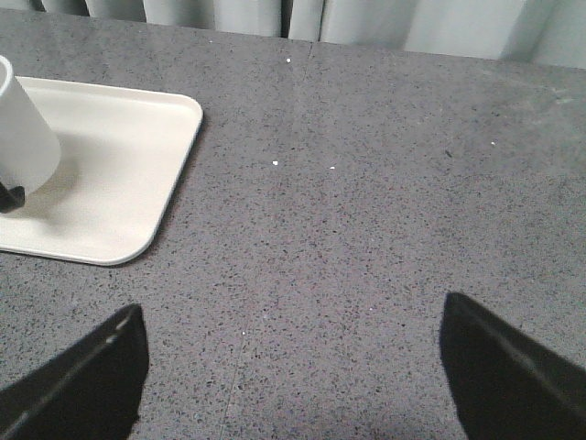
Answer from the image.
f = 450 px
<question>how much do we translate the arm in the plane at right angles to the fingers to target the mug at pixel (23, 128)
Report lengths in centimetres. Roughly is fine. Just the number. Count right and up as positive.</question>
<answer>(-21, +1)</answer>
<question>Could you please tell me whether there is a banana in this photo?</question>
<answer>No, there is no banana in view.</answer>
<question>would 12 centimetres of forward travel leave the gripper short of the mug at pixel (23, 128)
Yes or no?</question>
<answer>yes</answer>
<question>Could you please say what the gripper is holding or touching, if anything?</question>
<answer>Nothing that can be seen.</answer>
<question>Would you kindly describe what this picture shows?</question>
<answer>A speckled dark grey surface has a cream-coloured tray with a white, cup-like object on it at the left, pale panels run along the top edge, and two blurry dark gripper fingers reach in from the bottom.</answer>
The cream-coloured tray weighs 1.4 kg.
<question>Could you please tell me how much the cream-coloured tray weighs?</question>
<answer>1.4 kg</answer>
